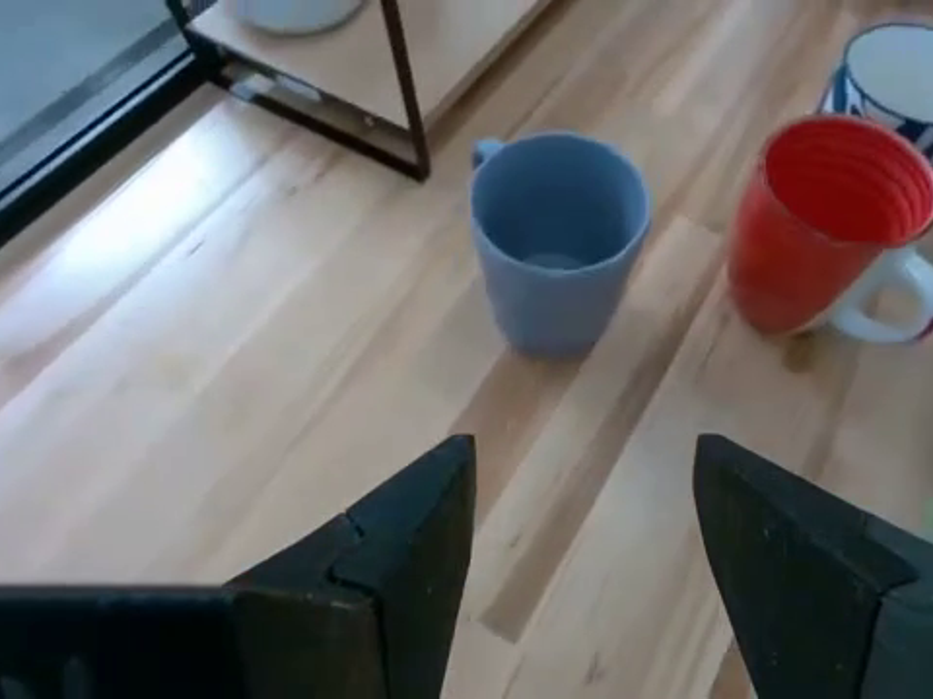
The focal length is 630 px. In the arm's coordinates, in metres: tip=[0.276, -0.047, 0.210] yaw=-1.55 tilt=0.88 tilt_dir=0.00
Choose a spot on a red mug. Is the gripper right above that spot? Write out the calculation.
Red mug: at (840, 200)
Where the gripper would land: (546, 629)
Gap right in the picture ≈ 0.161 m
Gap up in the picture ≈ 0.209 m
Picture right, in the arm's axes = (cos(yaw), sin(yaw)) = (cos(-1.55), sin(-1.55)) = (0.021, -1.000)
Picture up, in the arm's axes = (-sin(yaw), cos(yaw)) = (1.000, 0.021)
Move = gap right * picture right + gap up * picture up = 0.161 * (0.021, -1.000) + 0.209 * (1.000, 0.021) = (0.212, -0.157) m
Goal = tip + move = (0.276, -0.047) + (0.212, -0.157) = (0.488, -0.204) m
Length of the move = sqrt(0.212^2 + (-0.157)^2) = 0.264 m
Lined up (within 0.02 m)? 0.264 >= 0.02, so no
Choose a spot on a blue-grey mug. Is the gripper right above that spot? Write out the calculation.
Blue-grey mug: at (560, 195)
Where the gripper would land: (546, 629)
Gap right in the picture ≈ 0.007 m
Gap up in the picture ≈ 0.213 m
Picture right, in the arm's axes = (cos(yaw), sin(yaw)) = (cos(-1.55), sin(-1.55)) = (0.021, -1.000)
Picture up, in the arm's axes = (-sin(yaw), cos(yaw)) = (1.000, 0.021)
Move = gap right * picture right + gap up * picture up = 0.007 * (0.021, -1.000) + 0.213 * (1.000, 0.021) = (0.213, -0.003) m
Goal = tip + move = (0.276, -0.047) + (0.213, -0.003) = (0.489, -0.050) m
Length of the move = sqrt(0.213^2 + (-0.003)^2) = 0.213 m
Lined up (within 0.02 m)? 0.213 >= 0.02, so no
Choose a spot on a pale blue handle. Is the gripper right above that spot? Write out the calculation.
Pale blue handle: at (486, 146)
Where the gripper would land: (546, 629)
Gap right in the picture ≈ -0.033 m
Gap up in the picture ≈ 0.228 m
Picture right, in the arm's axes = (cos(yaw), sin(yaw)) = (cos(-1.55), sin(-1.55)) = (0.021, -1.000)
Picture up, in the arm's axes = (-sin(yaw), cos(yaw)) = (1.000, 0.021)
Move = gap right * picture right + gap up * picture up = -0.033 * (0.021, -1.000) + 0.228 * (1.000, 0.021) = (0.227, 0.038) m
Goal = tip + move = (0.276, -0.047) + (0.227, 0.038) = (0.503, -0.009) m
Length of the move = sqrt(0.227^2 + 0.038^2) = 0.230 m
Lined up (within 0.02 m)? 0.230 >= 0.02, so no
